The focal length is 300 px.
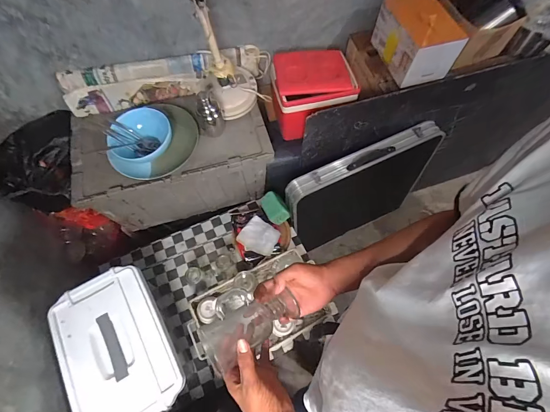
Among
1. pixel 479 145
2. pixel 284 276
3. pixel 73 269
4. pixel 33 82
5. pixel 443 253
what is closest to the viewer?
pixel 443 253

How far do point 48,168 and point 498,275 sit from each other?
112.2cm

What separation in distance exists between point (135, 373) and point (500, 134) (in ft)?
5.269

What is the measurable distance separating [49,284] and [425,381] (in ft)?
3.413

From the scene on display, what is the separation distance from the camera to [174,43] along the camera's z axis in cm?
91.7

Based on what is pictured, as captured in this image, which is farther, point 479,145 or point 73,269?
point 479,145

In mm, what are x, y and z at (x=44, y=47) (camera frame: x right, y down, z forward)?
(-638, -440, 824)

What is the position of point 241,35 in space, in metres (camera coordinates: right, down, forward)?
(-0.107, -0.554, 0.962)

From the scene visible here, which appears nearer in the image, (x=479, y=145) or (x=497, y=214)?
(x=497, y=214)

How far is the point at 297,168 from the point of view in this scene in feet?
3.613

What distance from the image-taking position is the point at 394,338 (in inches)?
12.07

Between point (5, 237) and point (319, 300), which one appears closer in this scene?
point (319, 300)

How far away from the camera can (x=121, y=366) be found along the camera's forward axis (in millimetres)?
734

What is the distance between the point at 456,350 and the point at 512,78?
116.5 centimetres

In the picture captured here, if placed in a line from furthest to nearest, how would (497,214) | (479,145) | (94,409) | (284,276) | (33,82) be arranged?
(479,145)
(33,82)
(94,409)
(284,276)
(497,214)

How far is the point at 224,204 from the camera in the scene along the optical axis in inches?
45.59

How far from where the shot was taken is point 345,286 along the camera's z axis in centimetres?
49.2

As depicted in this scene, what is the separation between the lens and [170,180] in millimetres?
868

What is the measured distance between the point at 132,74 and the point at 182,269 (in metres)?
0.658

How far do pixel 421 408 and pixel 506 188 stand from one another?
0.664ft

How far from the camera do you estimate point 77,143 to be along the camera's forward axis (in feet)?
3.000

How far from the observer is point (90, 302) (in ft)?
2.618

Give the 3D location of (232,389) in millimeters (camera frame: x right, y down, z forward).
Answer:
(-61, 260, 421)
